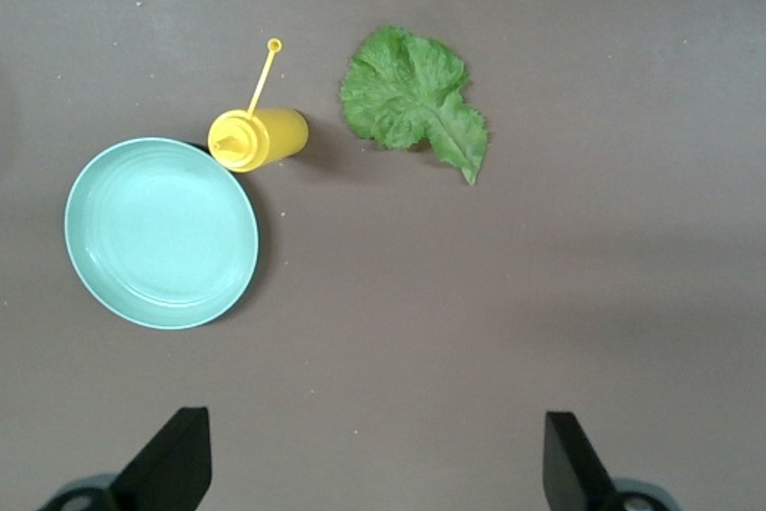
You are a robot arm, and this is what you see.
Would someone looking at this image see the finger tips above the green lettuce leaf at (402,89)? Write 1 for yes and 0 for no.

0

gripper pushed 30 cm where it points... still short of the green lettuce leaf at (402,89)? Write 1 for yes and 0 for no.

1

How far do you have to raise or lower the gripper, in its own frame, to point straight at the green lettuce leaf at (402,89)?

13.7 cm up

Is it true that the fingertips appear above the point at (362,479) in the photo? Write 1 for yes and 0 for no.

1

